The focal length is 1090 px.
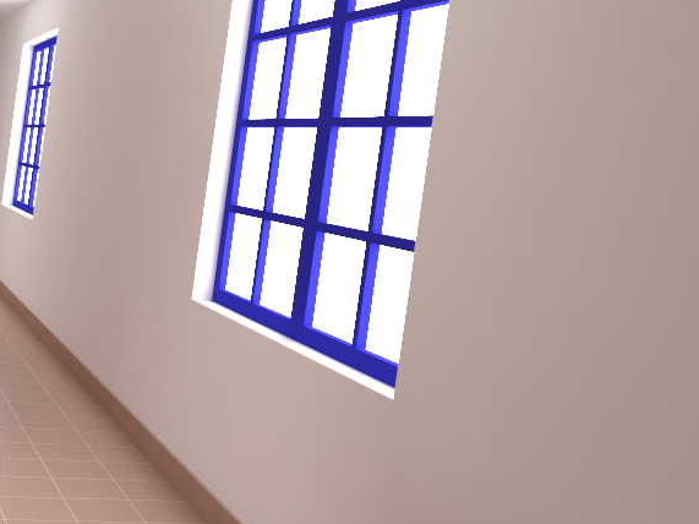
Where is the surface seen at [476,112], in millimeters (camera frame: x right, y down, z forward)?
(293, -348, 2534)

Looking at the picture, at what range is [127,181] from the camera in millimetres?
5394

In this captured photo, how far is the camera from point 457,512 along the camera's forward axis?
245 cm

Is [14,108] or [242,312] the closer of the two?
[242,312]

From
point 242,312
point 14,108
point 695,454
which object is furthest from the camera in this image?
point 14,108

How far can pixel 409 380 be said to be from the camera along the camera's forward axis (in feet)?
8.83

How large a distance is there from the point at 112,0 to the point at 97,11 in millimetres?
387

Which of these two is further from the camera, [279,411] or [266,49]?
[266,49]

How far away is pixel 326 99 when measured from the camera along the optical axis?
3.51 meters

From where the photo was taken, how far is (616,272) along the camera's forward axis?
6.75 feet

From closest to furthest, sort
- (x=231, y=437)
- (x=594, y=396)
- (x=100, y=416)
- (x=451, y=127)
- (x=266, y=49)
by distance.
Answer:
(x=594, y=396) < (x=451, y=127) < (x=231, y=437) < (x=266, y=49) < (x=100, y=416)

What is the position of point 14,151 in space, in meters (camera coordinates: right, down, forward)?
(-2.97, -0.98, 9.37)

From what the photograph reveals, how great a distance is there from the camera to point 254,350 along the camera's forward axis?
3.62m

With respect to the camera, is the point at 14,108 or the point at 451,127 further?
the point at 14,108

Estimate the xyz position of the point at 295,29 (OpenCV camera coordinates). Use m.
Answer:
(-0.19, -0.82, 3.82)

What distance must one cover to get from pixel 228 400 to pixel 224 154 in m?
1.02

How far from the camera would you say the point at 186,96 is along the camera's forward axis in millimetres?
4630

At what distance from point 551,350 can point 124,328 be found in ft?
10.8

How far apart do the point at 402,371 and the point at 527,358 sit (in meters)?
0.51

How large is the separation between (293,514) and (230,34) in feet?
6.35

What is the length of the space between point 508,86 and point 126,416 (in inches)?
119

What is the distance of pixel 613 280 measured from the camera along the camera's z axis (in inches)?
81.1

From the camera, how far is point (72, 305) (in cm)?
625
